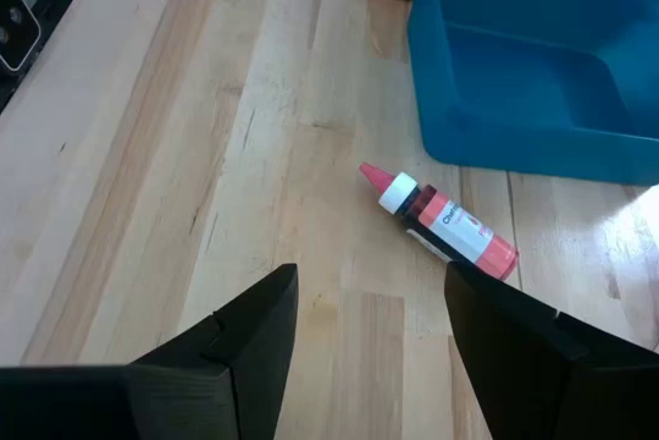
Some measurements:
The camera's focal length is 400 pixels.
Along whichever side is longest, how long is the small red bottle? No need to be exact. 12 cm
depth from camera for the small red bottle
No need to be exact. 25 cm
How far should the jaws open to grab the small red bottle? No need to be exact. 3 cm
